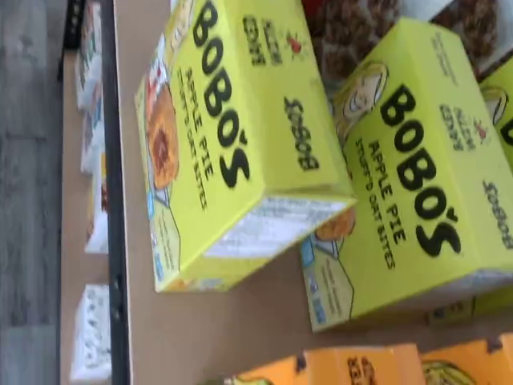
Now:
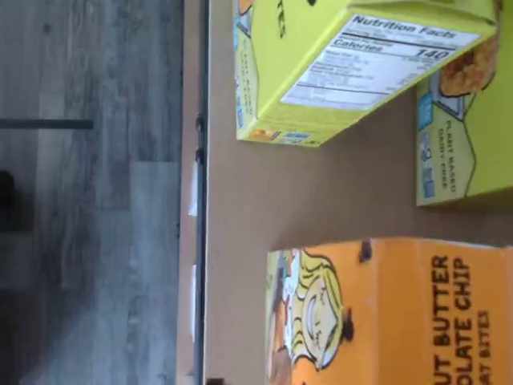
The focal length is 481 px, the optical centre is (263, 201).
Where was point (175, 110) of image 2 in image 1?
[52, 269]
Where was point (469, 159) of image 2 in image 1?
[348, 287]
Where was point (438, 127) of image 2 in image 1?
[320, 265]
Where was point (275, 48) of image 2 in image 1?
[197, 216]
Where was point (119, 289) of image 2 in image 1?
out of view
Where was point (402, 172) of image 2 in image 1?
[297, 304]
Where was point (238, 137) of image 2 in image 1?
[158, 289]
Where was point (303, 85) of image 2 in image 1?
[223, 242]
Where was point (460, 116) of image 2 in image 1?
[335, 255]
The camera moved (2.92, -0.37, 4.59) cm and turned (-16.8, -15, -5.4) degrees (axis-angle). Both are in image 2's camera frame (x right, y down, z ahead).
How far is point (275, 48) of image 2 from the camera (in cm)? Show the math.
In image 1: (197, 216)
Lens distortion: small
Without the rotation = (197, 216) rotated by (16.8, 15, 5.4) degrees = (330, 71)
Parallax in x = 330 - 275 = 55 px
Pixels from centre = 330 - 263 = 67 px
Depth = (focal length * move right - pixels from centre * move ahead) / parallax = (481 * 2.92 - 67 * 4.59) / 55 = (1404.52 - 307.53) / 55 = 1096.99 / 55 = 19.9 cm
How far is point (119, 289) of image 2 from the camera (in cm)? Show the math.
In image 1: out of view, so can't triangulate
Depth: about 92.8 cm
